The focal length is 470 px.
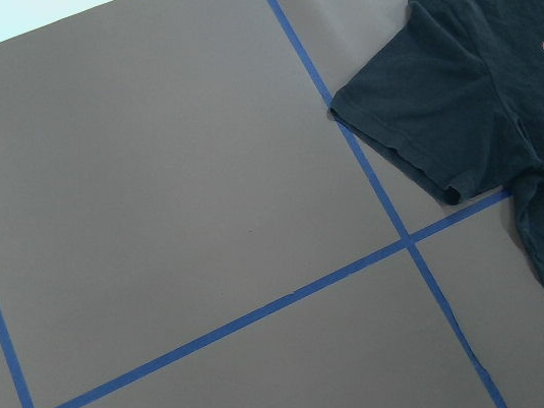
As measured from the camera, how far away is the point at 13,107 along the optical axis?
0.515 metres

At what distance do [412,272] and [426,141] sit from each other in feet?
0.479

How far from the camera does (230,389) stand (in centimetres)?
44.1

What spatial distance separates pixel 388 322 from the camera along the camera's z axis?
46.8 centimetres

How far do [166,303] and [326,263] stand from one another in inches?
6.54

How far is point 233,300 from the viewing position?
1.529 ft

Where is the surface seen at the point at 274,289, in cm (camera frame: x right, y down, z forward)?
(0.2, 8.6, 47.1)

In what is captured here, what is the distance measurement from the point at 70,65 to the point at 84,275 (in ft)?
0.785

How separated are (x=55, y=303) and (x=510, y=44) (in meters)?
0.580

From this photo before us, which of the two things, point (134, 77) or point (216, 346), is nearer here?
point (216, 346)

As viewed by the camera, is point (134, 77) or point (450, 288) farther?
point (134, 77)

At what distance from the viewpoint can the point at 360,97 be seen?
21.10 inches

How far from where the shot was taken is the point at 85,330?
0.450m

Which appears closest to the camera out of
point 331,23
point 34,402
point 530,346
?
point 34,402

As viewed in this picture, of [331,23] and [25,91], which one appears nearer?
[25,91]

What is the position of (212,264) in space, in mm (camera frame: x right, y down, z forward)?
(-61, 61, 475)

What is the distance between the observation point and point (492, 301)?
0.479 metres

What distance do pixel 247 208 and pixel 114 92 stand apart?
7.83 inches

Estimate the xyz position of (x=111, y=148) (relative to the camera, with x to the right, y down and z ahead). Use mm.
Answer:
(-172, -60, 506)

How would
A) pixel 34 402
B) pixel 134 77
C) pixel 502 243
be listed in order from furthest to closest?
pixel 134 77
pixel 502 243
pixel 34 402

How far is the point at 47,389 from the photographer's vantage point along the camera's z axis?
43.2 centimetres

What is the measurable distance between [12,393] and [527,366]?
0.494 meters

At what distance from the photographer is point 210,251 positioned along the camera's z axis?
0.479 m
